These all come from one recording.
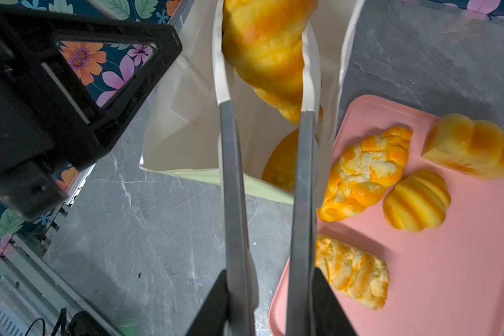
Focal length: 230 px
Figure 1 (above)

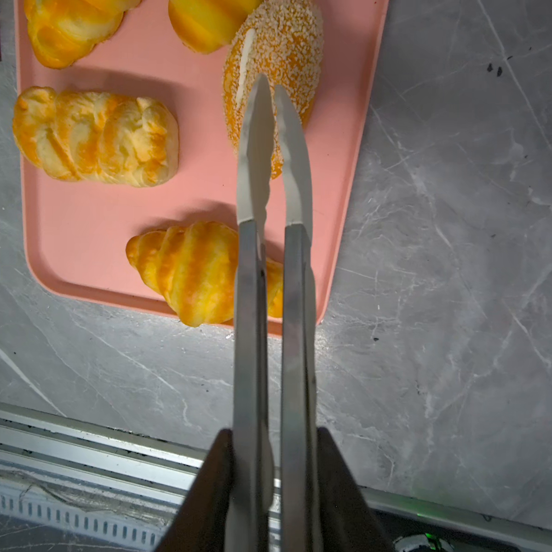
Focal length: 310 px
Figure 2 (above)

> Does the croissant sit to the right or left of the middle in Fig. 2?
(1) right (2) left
2
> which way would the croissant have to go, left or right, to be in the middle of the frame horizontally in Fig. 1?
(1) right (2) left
2
